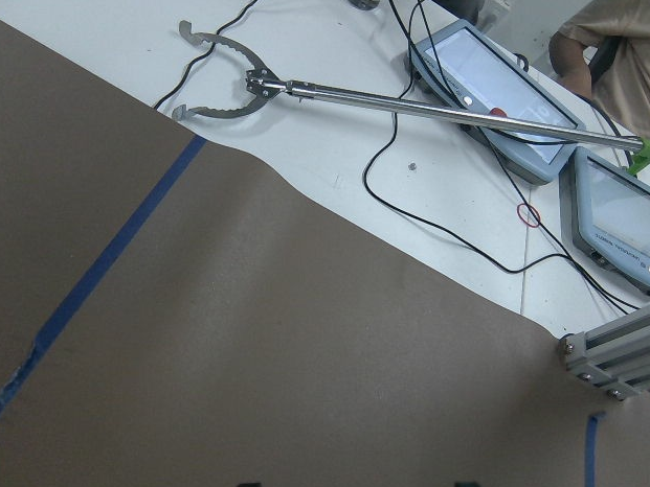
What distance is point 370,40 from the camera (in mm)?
768

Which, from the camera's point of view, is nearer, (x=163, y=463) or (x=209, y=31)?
(x=163, y=463)

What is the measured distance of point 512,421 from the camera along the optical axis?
38.0 centimetres

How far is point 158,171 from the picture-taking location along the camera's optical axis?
363 millimetres

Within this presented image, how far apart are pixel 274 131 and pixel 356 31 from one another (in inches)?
11.37

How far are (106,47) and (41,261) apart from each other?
0.343 metres

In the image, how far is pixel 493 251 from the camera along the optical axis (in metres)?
0.638

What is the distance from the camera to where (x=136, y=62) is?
0.549 meters

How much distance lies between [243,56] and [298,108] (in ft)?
0.321

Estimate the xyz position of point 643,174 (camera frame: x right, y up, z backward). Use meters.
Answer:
(0.582, 0.127, -0.889)

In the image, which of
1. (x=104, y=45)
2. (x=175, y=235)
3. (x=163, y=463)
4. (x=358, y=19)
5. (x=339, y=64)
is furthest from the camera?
(x=358, y=19)

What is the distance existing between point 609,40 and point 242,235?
1.327 metres

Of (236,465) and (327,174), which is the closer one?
(236,465)

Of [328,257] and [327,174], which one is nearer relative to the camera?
[328,257]

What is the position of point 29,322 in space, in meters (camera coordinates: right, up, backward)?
(-0.169, -0.045, -0.277)

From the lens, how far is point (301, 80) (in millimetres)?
651

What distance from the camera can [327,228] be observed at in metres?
0.401

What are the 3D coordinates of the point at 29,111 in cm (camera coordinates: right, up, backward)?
(-21.0, 9.4, -34.4)

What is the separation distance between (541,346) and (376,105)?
1.168ft

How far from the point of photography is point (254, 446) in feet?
0.965

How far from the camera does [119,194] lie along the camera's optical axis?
0.340 m

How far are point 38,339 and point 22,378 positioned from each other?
0.023m

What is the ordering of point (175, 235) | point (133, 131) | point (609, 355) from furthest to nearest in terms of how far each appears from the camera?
point (609, 355) > point (133, 131) > point (175, 235)
